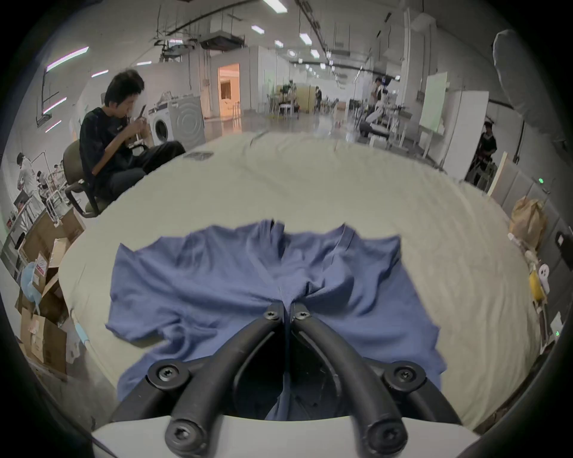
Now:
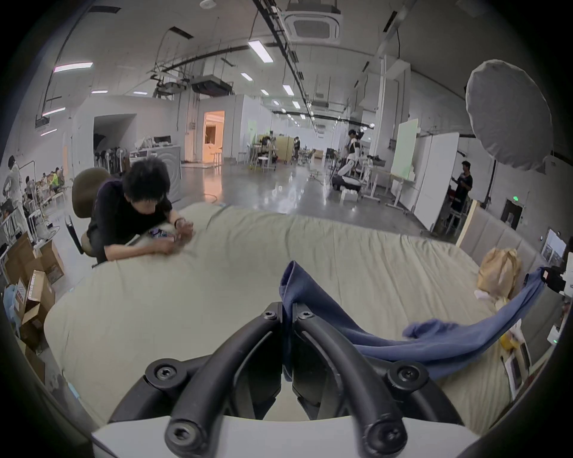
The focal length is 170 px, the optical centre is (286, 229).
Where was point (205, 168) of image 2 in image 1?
[224, 122]
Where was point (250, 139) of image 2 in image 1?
[269, 89]
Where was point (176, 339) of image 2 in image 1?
[237, 223]
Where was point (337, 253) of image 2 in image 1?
[388, 166]
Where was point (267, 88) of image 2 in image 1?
[282, 38]
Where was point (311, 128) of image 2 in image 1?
[332, 79]
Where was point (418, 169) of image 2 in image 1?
[447, 123]
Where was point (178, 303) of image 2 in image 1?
[234, 193]
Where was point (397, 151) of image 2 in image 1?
[425, 104]
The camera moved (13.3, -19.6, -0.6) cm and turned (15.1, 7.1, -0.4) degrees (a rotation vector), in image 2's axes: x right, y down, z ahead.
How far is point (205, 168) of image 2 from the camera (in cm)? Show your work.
Match in image 1: (224, 122)
Lens distortion: too large to triangulate
Depth ≈ 505.2 cm
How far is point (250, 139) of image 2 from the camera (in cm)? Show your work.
Match in image 1: (269, 89)
Lens distortion: too large to triangulate
Depth ≈ 623.0 cm
